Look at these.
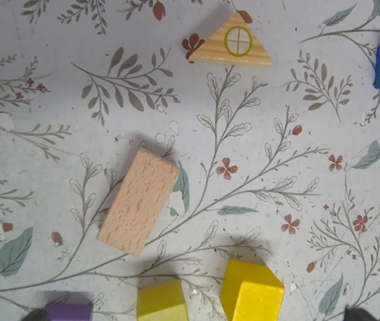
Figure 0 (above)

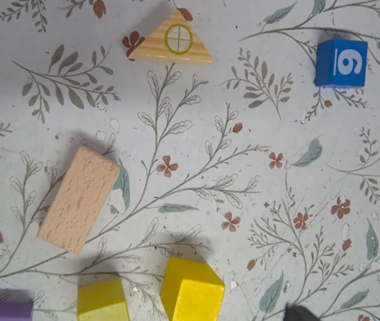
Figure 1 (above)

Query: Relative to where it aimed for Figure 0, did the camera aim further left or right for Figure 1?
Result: right
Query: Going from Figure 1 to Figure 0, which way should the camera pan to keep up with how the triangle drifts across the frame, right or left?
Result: right
